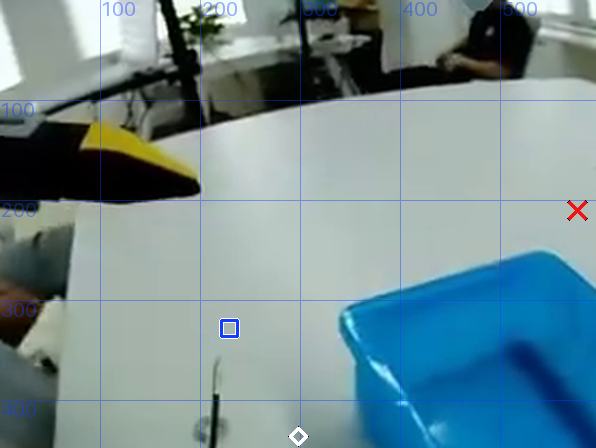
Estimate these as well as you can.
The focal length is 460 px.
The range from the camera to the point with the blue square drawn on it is 26.5 cm.
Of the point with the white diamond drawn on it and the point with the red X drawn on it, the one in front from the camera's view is the point with the white diamond drawn on it.
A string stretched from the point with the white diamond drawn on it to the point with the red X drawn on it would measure 33.1 cm.
